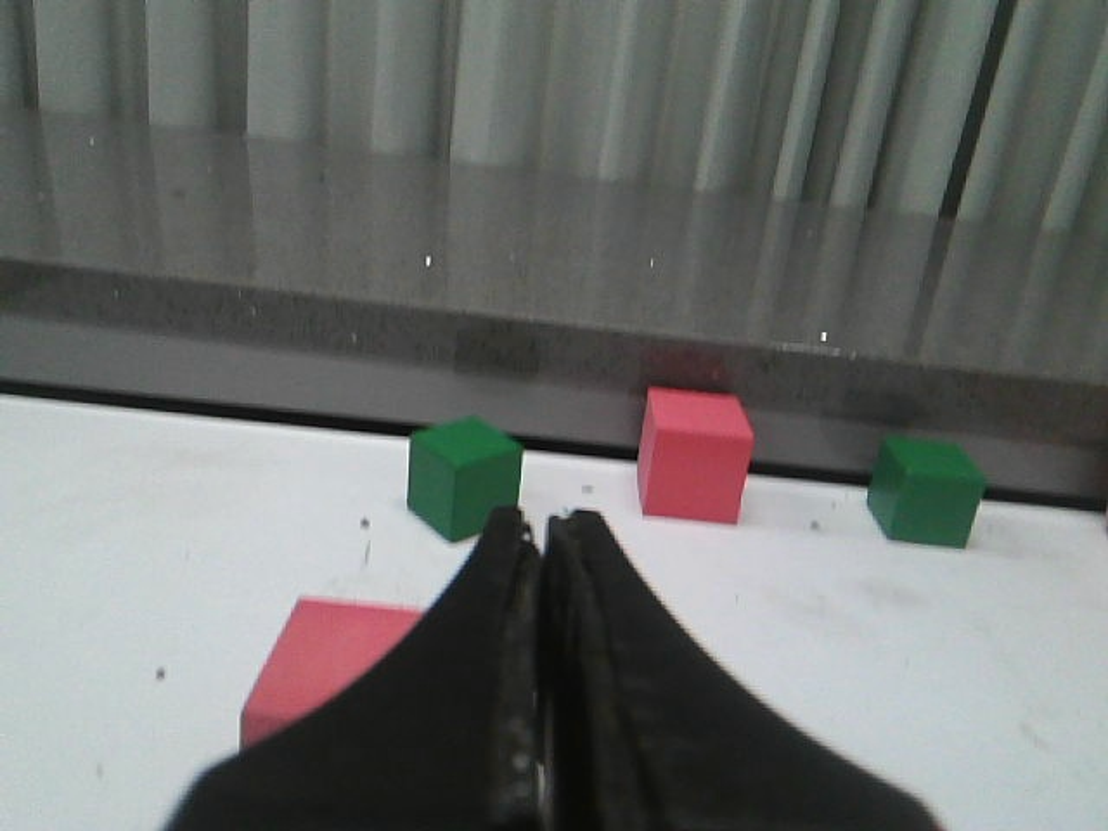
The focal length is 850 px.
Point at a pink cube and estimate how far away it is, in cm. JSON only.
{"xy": [698, 437], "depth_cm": 50.6}
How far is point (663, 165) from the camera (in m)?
1.19
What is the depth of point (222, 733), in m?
0.34
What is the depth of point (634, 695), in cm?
7.4
